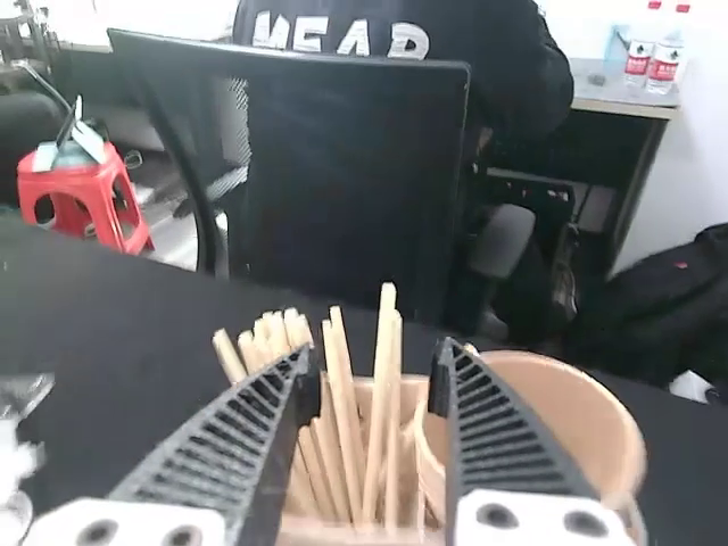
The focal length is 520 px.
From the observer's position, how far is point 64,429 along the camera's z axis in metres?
0.391

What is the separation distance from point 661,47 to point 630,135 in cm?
22.2

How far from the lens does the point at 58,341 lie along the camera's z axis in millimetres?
470

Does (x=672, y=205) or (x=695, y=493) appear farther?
(x=672, y=205)

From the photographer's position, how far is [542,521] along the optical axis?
0.072 m

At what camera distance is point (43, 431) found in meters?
0.389

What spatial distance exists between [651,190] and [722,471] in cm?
125.2

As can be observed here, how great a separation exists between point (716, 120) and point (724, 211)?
0.785 ft

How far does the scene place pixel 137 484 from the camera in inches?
3.17

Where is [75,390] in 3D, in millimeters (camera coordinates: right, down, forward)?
(-229, 102, 422)

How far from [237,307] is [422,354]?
184mm

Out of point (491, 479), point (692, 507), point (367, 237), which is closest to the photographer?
point (491, 479)

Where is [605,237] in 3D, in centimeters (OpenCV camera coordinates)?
(74.0, -8.4, 154.7)

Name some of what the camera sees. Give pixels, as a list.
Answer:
- paper cup (560,424)
- upright chopsticks (380,398)

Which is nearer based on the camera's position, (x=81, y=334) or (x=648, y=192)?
(x=81, y=334)

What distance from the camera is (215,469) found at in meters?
0.086

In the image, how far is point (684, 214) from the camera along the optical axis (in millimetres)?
1399

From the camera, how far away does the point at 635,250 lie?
1.514 m
